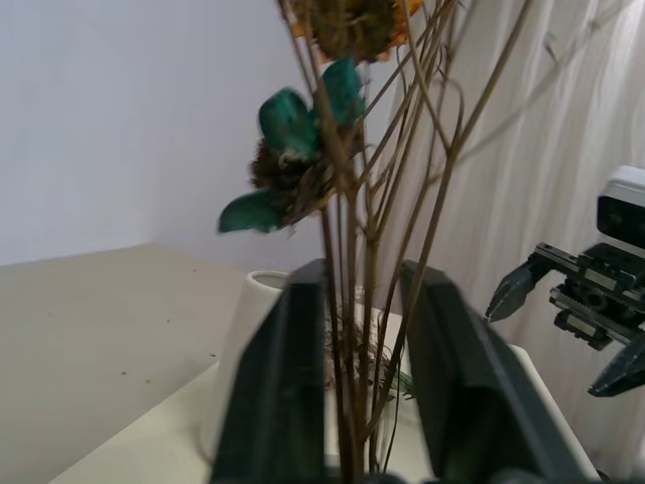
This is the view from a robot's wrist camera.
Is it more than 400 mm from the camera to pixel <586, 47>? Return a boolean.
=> True
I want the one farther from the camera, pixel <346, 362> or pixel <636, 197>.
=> Pixel <636, 197>
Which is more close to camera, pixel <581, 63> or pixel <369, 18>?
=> Pixel <369, 18>
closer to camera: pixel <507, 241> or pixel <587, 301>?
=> Pixel <587, 301>
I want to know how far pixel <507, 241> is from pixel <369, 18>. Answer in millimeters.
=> Around 1244 mm
